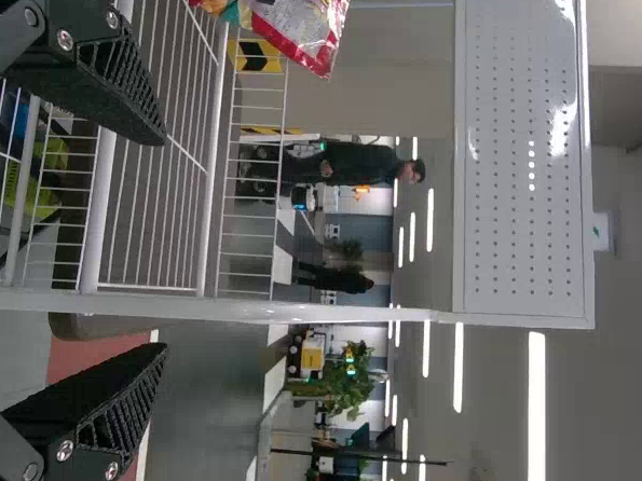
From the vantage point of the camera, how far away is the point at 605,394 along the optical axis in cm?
246.9

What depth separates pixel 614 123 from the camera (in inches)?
80.88

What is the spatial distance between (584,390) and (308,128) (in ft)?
7.904

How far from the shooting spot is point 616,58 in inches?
63.42

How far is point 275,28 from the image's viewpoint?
0.560m

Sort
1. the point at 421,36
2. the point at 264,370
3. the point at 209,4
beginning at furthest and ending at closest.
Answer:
the point at 264,370 > the point at 421,36 > the point at 209,4

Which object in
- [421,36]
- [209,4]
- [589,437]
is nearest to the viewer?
[209,4]

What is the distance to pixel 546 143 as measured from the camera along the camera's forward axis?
23.18 inches

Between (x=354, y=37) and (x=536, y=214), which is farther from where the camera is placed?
(x=354, y=37)

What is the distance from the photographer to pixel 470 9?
618mm

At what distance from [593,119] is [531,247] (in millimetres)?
1905

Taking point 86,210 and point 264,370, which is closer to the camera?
point 86,210

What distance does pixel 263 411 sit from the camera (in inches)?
241.18

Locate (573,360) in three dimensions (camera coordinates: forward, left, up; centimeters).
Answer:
(281.4, -171.1, -81.9)

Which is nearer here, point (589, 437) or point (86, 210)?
point (86, 210)

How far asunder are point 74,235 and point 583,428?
3.154 meters

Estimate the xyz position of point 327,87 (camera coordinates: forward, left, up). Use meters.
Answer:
(1.927, -0.030, 0.694)

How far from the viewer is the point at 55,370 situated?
1.684 m

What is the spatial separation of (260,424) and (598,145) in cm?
536.9

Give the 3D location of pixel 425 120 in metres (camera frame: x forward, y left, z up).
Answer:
(2.186, -0.541, 0.624)

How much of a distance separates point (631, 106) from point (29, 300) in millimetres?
2343

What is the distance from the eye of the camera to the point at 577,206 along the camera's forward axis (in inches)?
22.66

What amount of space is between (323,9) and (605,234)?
2.513 m
